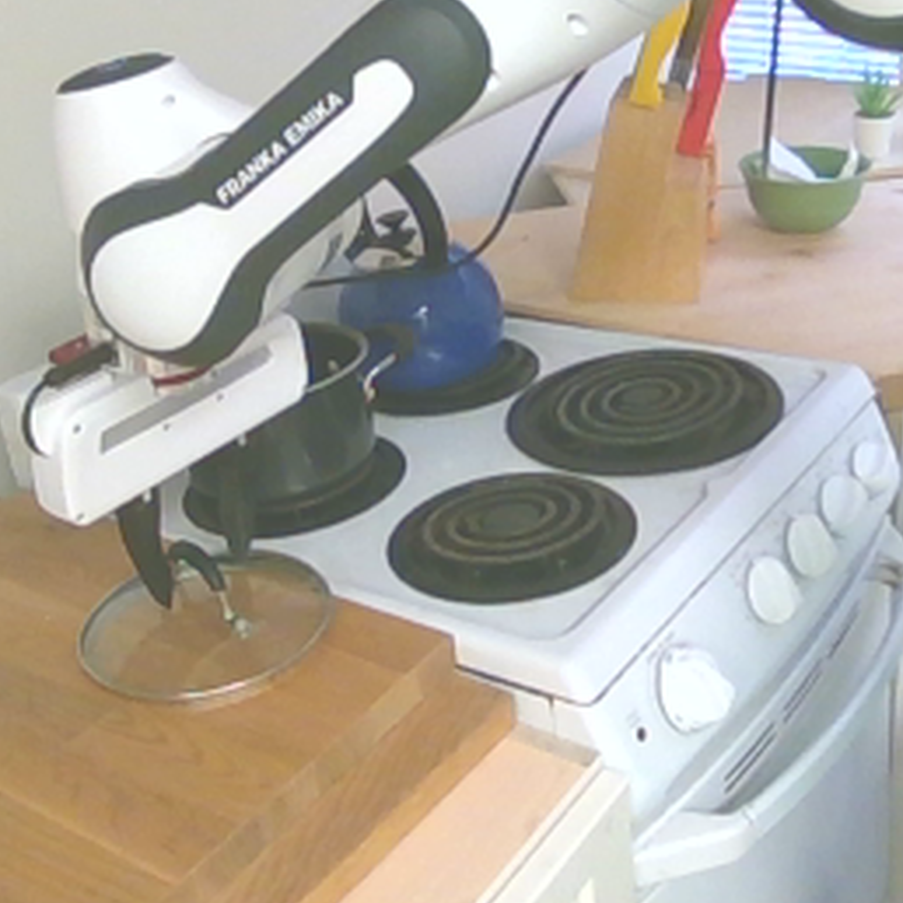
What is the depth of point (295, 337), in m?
0.93
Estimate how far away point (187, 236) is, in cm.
67.5
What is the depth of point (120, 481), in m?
0.84
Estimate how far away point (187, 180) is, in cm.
67.2
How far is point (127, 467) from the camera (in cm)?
84.5
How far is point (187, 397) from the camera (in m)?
0.87
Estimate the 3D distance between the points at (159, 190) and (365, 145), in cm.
11.2
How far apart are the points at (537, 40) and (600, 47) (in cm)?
3.6
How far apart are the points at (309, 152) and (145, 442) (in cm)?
28.1
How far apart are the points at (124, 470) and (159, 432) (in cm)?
3.2
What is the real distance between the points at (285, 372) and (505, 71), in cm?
36.2
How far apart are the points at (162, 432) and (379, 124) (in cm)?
31.1
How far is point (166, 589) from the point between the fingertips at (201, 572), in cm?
4.1
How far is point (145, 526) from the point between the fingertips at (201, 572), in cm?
7.9
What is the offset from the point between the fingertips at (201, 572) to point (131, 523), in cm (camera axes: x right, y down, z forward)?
-3.0, -4.1, -6.7
